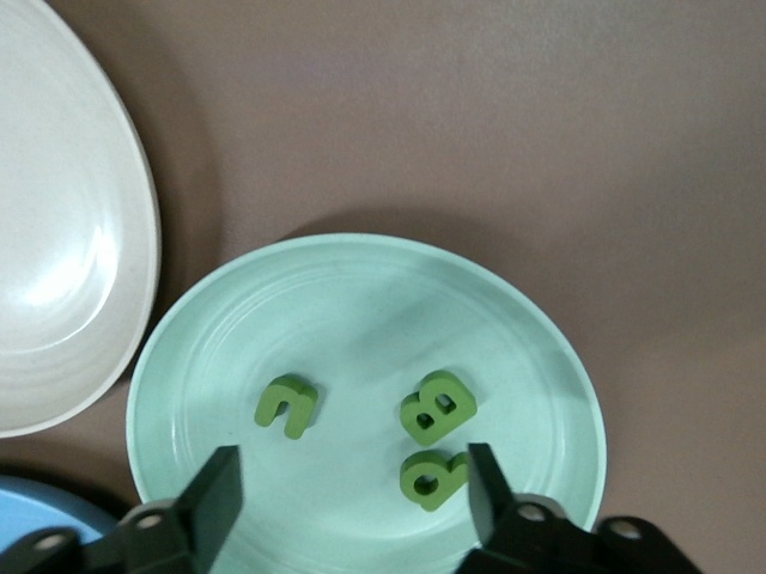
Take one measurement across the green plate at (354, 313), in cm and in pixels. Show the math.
Real size ~ 19.1 cm
Edges: (128, 404), (597, 404)
Size in pixels = 597 - 128 = 469 px
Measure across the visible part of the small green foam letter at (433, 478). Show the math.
Real size ~ 2.7 cm
Edges: (433, 451), (433, 510)
Size in pixels = 510 - 451 = 59 px
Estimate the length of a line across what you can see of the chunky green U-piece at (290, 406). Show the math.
Real size ~ 2.4 cm
Edges: (263, 394), (311, 415)
Size in pixels = sqrt((311 - 263)**2 + (415 - 394)**2) = 52 px
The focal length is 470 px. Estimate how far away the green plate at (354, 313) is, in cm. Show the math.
Distance = focal length * real size / size in pixels = 470 * 19.1 / 469 = 19.1 cm
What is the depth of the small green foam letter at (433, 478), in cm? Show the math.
Distance = focal length * real size / size in pixels = 470 * 2.7 / 59 = 21.5 cm
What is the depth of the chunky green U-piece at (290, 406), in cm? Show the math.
Distance = focal length * real size / size in pixels = 470 * 2.4 / 52 = 21.7 cm
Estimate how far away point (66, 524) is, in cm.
23.0
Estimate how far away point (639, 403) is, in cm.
20.3
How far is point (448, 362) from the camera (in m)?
0.20
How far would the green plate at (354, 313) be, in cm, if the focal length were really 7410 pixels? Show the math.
Distance = focal length * real size / size in pixels = 7410 * 19.1 / 469 = 301.8 cm
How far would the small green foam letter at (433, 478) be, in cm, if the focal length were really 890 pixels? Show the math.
Distance = focal length * real size / size in pixels = 890 * 2.7 / 59 = 40.7 cm
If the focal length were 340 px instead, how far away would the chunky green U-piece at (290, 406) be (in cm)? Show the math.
Distance = focal length * real size / size in pixels = 340 * 2.4 / 52 = 15.7 cm
